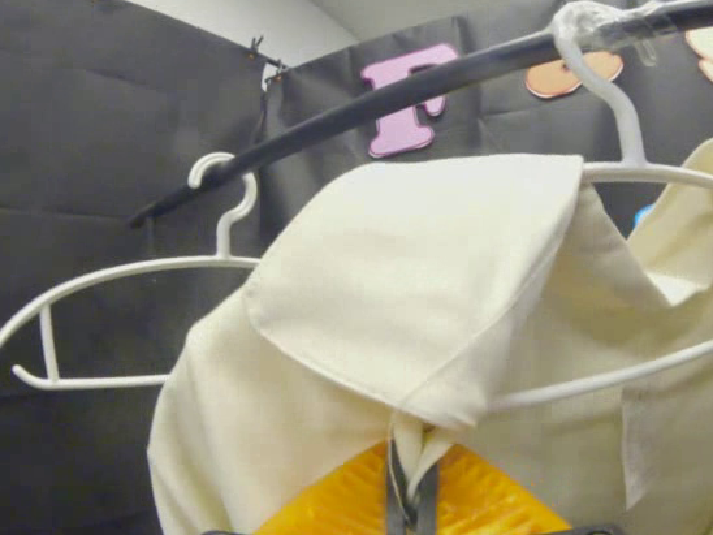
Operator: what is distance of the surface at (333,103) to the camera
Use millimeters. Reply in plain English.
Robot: The camera is separated from the surface at (333,103) by 1191 millimeters.
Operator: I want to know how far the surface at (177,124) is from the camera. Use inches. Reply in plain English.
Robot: The distance from the camera to the surface at (177,124) is 40.7 inches.
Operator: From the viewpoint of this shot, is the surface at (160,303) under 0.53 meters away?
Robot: No
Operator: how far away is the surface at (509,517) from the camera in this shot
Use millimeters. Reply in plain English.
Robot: Seen from the camera, the surface at (509,517) lies at a depth of 87 millimeters.
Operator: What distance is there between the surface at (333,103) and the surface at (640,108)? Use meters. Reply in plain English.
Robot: distance from the surface at (333,103) to the surface at (640,108) is roughly 0.879 meters
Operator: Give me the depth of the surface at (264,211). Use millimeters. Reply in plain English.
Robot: Seen from the camera, the surface at (264,211) lies at a depth of 1180 millimeters.
